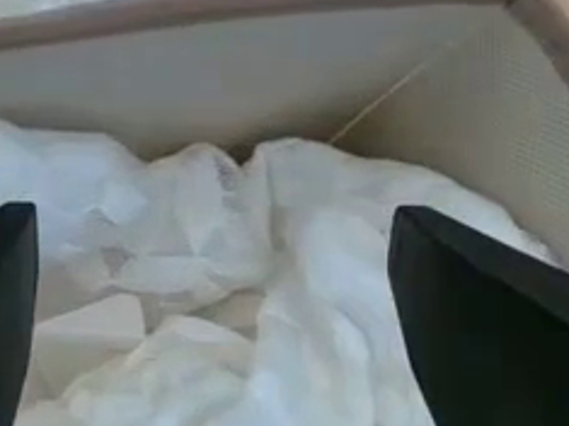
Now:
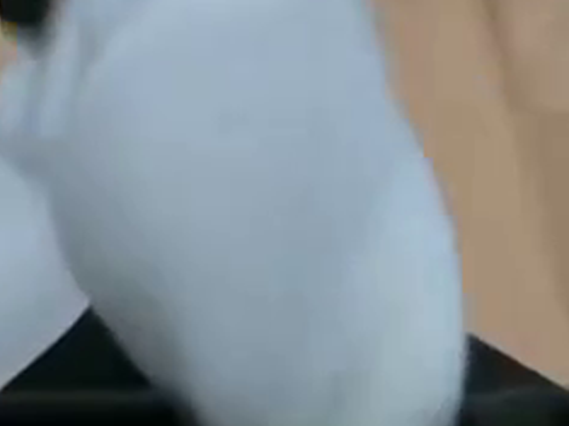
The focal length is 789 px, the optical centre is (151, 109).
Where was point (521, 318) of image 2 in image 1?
out of view
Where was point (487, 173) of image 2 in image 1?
out of view
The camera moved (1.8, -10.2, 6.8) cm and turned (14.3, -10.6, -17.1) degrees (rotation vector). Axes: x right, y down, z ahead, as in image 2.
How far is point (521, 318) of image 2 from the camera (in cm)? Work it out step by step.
Same point in image 1: out of view, so can't triangulate
Depth ≈ 37.6 cm
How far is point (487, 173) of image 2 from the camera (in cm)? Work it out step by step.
Same point in image 1: out of view, so can't triangulate
Depth ≈ 42.1 cm
